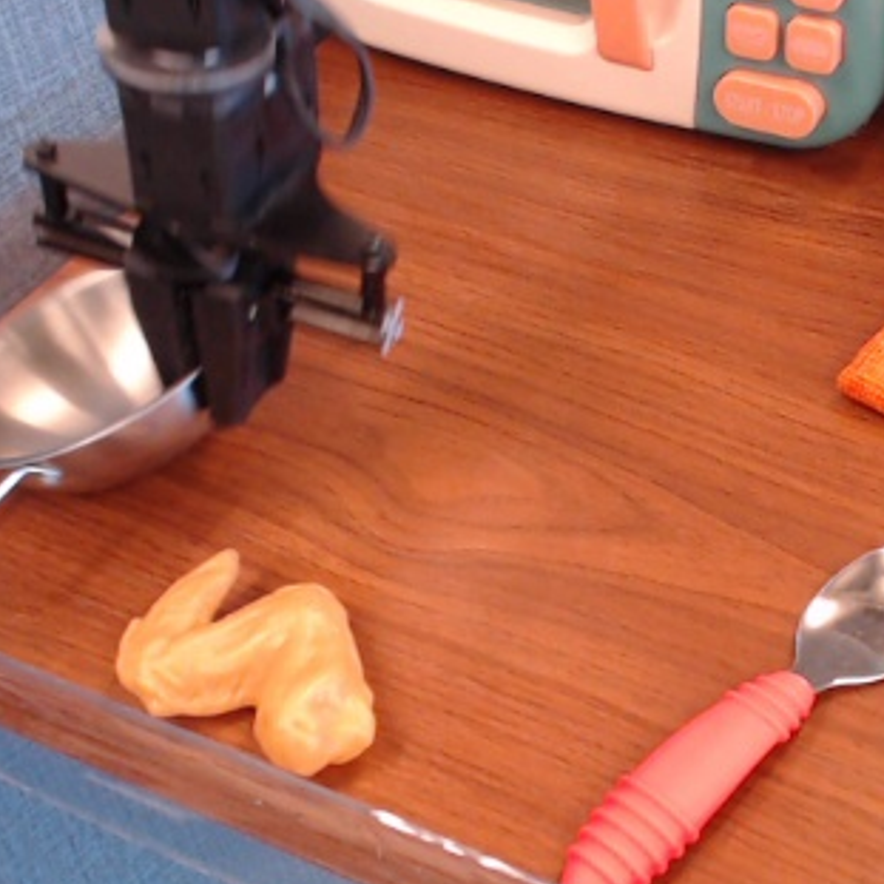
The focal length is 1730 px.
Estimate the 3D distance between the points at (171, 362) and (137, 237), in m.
0.04
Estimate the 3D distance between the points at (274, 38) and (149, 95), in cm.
3.3
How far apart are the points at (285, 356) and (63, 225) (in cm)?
6.6
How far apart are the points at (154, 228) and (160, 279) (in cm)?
1.4
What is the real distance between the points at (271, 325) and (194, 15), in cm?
8.7
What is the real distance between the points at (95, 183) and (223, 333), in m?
0.05
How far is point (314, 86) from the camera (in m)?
0.44
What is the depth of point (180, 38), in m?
0.39
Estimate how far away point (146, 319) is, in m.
0.45
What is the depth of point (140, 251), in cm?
44.0
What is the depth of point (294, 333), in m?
0.47
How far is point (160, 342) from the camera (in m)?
0.46
